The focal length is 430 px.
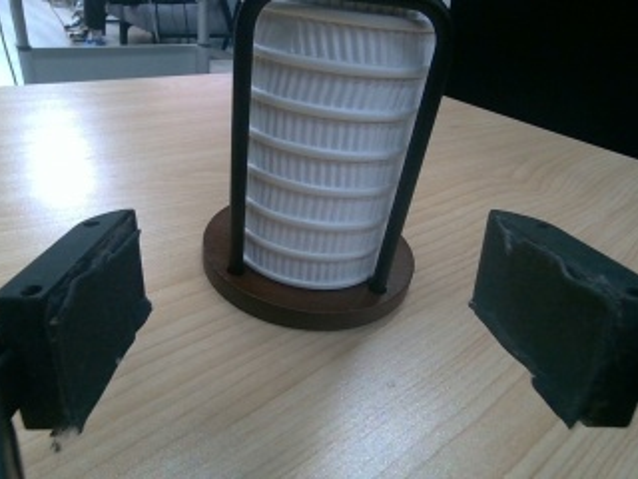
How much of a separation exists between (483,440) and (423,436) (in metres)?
0.021

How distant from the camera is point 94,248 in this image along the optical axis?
0.260 ft

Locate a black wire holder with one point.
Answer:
(310,290)

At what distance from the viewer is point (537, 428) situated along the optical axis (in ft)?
0.528

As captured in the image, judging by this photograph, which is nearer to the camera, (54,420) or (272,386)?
(54,420)

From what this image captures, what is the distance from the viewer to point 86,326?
0.245 ft

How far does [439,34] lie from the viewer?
0.457ft

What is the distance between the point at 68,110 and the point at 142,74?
1.591 meters

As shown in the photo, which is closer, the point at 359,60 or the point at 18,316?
the point at 18,316

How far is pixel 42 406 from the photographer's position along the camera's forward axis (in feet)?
0.225

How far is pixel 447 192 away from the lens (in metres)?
0.328

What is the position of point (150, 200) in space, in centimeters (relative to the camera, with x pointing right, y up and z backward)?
(-10.3, 2.4, -25.7)

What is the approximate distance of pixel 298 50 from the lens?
0.143m

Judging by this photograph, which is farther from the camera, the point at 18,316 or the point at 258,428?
the point at 258,428

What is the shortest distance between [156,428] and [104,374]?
6.5 cm

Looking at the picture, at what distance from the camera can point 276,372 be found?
16.3 centimetres

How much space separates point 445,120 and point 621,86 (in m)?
0.264

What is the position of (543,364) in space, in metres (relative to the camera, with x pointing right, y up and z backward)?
(0.042, -0.024, -0.085)
